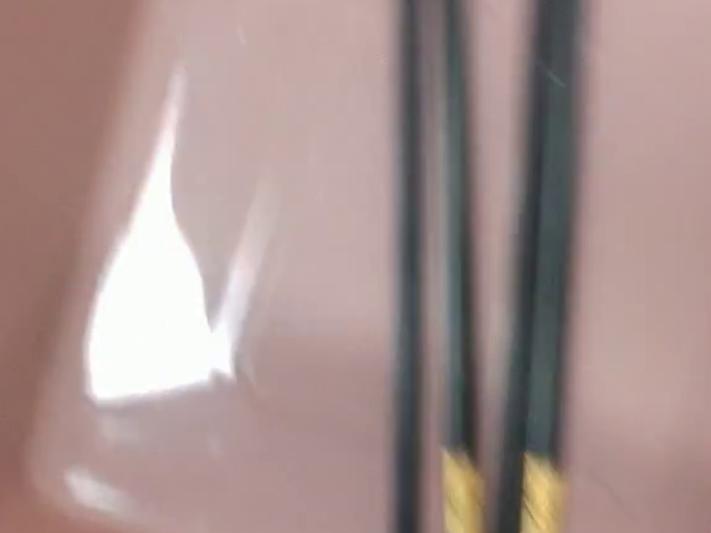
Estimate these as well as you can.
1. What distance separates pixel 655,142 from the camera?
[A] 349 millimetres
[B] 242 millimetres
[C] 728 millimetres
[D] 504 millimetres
[B] 242 millimetres
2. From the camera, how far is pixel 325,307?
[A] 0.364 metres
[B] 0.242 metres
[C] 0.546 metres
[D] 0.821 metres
[B] 0.242 metres
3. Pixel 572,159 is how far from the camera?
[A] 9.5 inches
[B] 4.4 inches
[A] 9.5 inches
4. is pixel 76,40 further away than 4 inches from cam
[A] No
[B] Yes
[B] Yes
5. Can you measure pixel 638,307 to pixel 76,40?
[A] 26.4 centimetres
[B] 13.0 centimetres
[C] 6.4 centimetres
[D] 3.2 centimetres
[B] 13.0 centimetres
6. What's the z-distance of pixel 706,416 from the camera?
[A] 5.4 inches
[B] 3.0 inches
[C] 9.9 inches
[C] 9.9 inches
